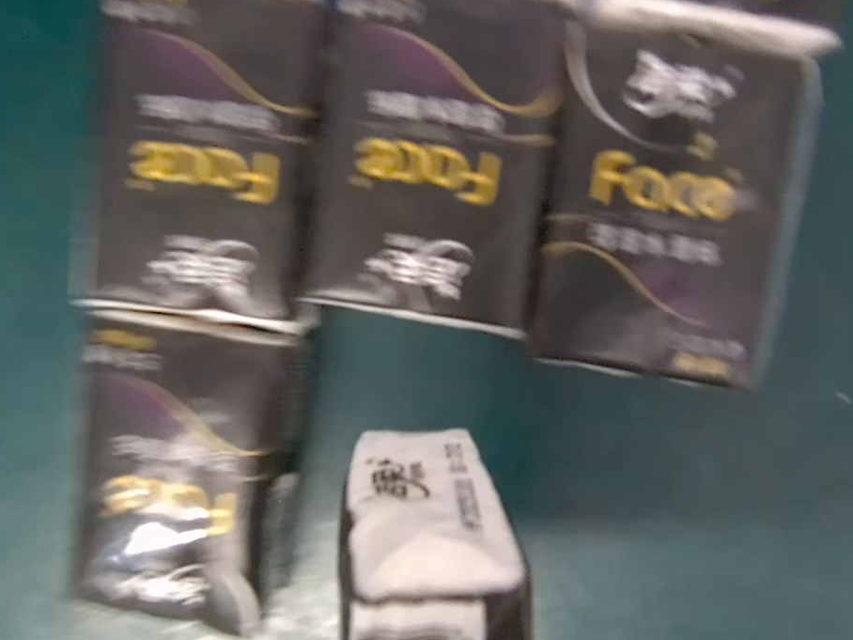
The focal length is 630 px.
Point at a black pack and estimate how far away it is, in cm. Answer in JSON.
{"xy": [443, 90], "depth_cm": 13.0}
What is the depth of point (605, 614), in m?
0.161
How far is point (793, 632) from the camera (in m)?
0.158
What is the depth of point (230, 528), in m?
0.140
